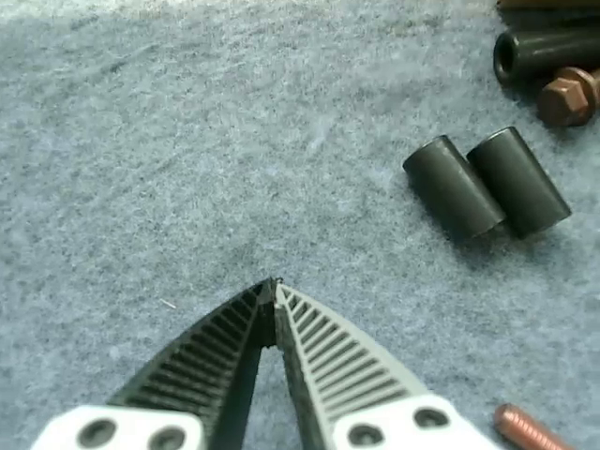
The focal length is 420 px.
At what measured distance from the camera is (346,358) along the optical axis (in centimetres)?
9.5

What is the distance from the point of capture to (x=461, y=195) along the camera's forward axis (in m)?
0.14

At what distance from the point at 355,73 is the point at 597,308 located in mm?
119

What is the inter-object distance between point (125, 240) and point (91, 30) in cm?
9.4

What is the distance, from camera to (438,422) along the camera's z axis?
0.08 meters

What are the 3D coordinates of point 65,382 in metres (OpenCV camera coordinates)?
(-0.082, 0.055, 0.148)

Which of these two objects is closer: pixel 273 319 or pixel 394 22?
pixel 273 319

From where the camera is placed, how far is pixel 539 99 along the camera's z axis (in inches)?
6.01

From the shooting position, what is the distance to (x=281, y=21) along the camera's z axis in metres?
0.17

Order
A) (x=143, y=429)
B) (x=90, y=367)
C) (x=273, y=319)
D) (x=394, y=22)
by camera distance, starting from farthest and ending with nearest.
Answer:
(x=394, y=22) → (x=90, y=367) → (x=273, y=319) → (x=143, y=429)

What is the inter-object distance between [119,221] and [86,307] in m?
0.03

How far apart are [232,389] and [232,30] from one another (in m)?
0.14

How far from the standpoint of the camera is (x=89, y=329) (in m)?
0.15

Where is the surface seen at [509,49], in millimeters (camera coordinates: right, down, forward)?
(75, -63, 153)

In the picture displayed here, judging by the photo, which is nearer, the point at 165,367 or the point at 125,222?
the point at 165,367

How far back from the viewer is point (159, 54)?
17.4 centimetres

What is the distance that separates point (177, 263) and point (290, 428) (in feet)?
0.23

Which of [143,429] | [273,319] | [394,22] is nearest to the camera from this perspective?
[143,429]

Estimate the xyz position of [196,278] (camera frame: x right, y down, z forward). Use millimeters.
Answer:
(-38, 19, 153)

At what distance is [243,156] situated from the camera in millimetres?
162

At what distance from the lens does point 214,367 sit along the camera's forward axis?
0.303 feet

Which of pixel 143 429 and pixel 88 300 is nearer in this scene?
pixel 143 429

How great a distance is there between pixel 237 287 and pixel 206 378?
0.06 meters
